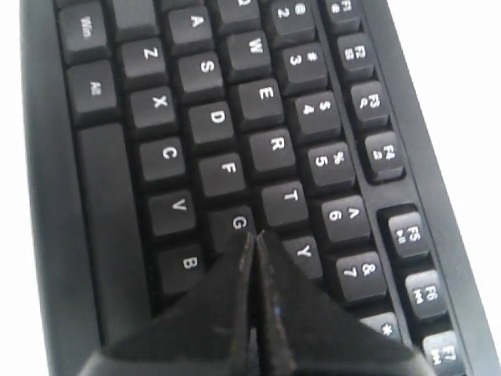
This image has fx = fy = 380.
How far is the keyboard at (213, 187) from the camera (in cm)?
13.2
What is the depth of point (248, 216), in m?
0.129
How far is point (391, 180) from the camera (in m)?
0.135
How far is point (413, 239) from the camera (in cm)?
12.7
